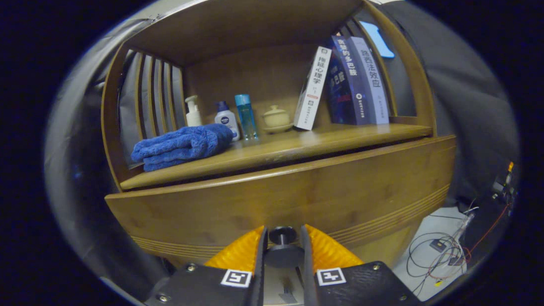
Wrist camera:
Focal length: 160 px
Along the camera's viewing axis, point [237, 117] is 495 mm out.
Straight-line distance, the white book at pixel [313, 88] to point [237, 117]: 259 mm.
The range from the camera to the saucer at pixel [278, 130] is 422 mm.
